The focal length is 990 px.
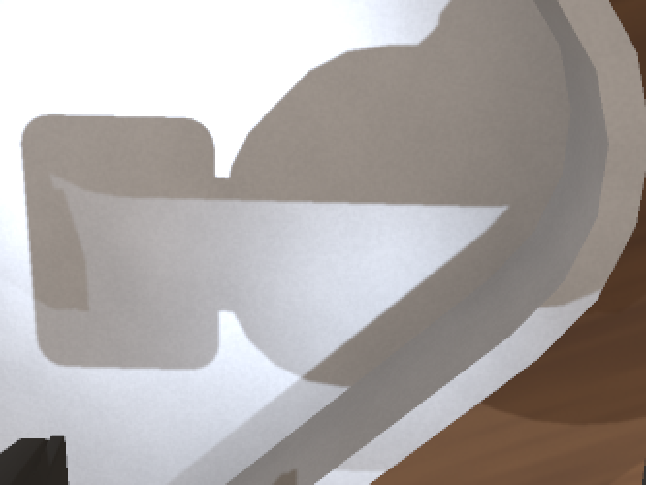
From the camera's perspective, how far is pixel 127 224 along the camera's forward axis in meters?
0.18

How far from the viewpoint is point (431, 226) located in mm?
181

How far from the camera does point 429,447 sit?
0.656ft

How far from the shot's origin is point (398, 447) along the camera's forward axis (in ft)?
0.55

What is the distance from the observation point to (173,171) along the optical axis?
0.582 feet

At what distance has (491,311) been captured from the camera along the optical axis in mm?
173

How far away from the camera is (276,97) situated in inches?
6.81

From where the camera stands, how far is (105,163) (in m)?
0.18
